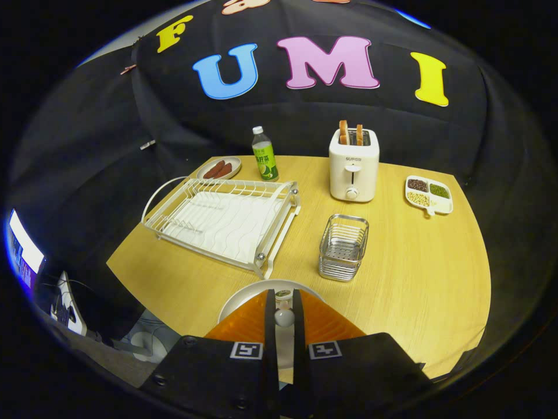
Give me the direct distance from the metal basket at <343, 248> to the white toaster at <354, 165>.
(1) 21.1 centimetres
(2) 14.9 centimetres
1

closest to cam between the metal basket at <343, 248> and the green-labelled bottle at <264, 154>?
(1) the green-labelled bottle
(2) the metal basket
2

Nearer to camera: the white spoon at <285, 317>, or the white toaster at <354, 165>?
(1) the white toaster
(2) the white spoon
2

depth of the spot at pixel <264, 81>
(1) 16.7 centimetres
(2) 25.3 centimetres
(3) 58.3 centimetres
(4) 38.4 centimetres
3

The spot at pixel <312, 301> or the spot at pixel <405, 203>, farther from camera?
(1) the spot at pixel <405, 203>
(2) the spot at pixel <312, 301>
1

Tell me the distance between the spot at pixel <201, 308> and the white spoon at <285, 317>.
(1) 60.4 centimetres
(2) 29.8 centimetres
(3) 14.7 centimetres
(4) 7.2 centimetres
2

